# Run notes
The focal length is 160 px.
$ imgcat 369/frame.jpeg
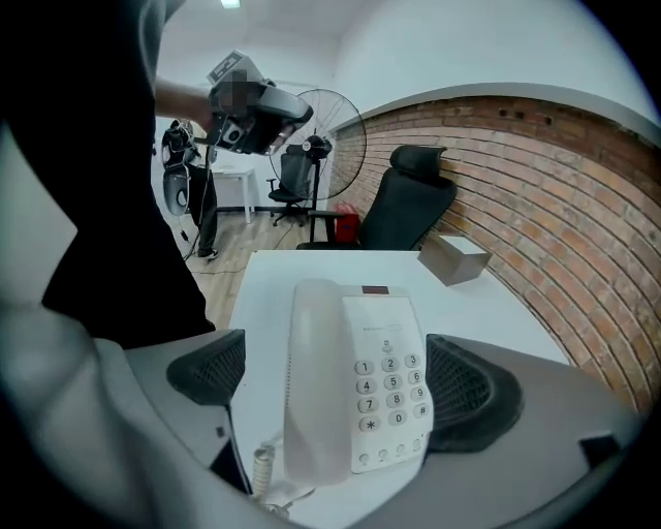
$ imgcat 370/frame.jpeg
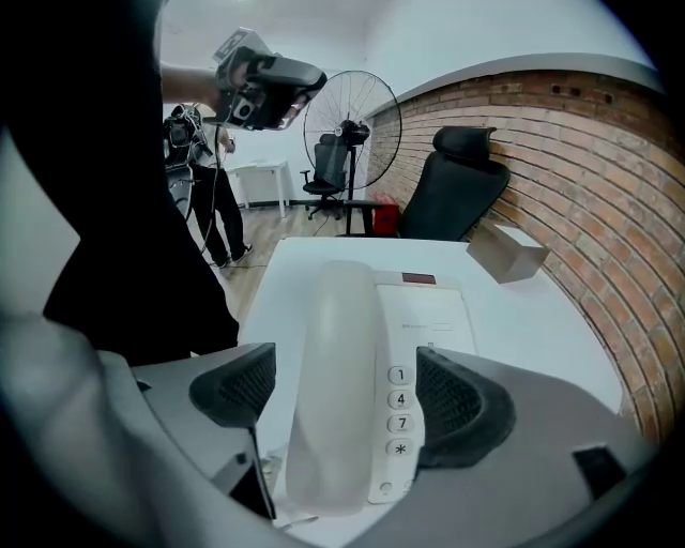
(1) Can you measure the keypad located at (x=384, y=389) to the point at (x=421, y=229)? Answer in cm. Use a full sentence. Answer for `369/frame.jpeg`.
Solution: The distance from the keypad located at (x=384, y=389) to the point at (x=421, y=229) is 69.0 centimetres.
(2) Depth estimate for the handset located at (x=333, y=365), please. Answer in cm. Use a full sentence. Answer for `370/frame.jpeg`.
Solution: Measured from the camera, the handset located at (x=333, y=365) is 9.5 centimetres away.
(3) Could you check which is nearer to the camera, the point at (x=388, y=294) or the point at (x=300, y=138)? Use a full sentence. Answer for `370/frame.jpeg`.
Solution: Of the point at (x=388, y=294) and the point at (x=300, y=138), the shallower in depth is the point at (x=388, y=294).
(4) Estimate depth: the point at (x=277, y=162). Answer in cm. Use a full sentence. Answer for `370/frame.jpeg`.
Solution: From where the picture was taken, the point at (x=277, y=162) is about 195.7 centimetres away.
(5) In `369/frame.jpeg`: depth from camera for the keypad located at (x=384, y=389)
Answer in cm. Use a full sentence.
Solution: The camera sees the keypad located at (x=384, y=389) at a depth of 13.1 centimetres.
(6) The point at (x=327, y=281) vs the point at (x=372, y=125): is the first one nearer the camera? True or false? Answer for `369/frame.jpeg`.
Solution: True
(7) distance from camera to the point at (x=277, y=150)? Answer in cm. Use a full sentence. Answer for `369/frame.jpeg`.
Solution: Relative to the camera, the point at (x=277, y=150) sits at a depth of 20.8 centimetres.
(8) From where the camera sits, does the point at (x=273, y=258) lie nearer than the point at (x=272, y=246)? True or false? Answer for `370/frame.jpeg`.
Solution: True
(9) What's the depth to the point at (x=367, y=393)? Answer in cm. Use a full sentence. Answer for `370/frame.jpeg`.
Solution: The camera sees the point at (x=367, y=393) at a depth of 8.5 centimetres.
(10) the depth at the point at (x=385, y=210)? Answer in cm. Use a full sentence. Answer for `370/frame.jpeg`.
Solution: The photo places the point at (x=385, y=210) at a depth of 135.1 centimetres.
